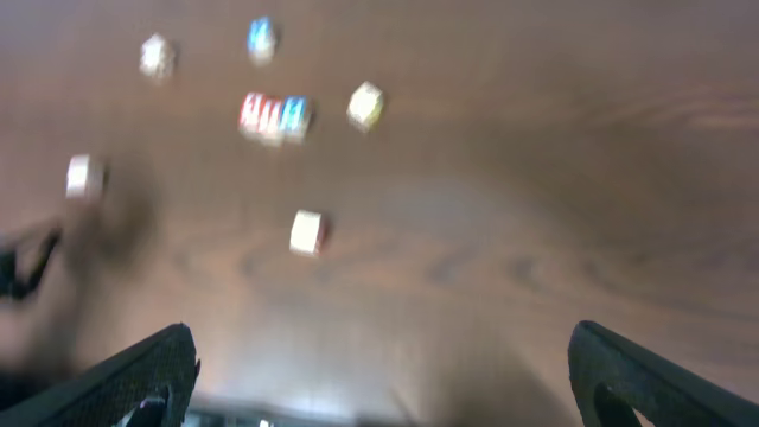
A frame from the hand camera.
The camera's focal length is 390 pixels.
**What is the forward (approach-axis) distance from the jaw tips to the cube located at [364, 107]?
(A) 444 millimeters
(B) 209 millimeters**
A

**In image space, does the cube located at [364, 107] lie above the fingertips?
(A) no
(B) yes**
B

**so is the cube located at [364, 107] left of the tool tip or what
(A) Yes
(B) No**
A

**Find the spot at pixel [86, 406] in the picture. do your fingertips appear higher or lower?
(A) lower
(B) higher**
B

